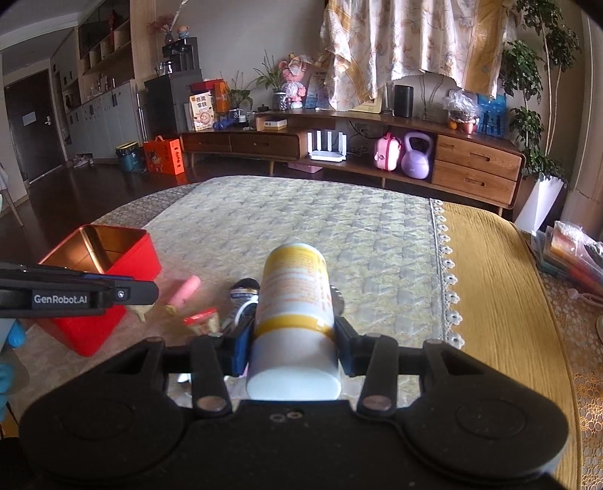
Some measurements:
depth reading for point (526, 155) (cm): 104.0
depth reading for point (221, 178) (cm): 62.9
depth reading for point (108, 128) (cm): 262.6
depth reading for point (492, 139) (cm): 121.1
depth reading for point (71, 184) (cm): 260.1
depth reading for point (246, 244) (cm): 41.8
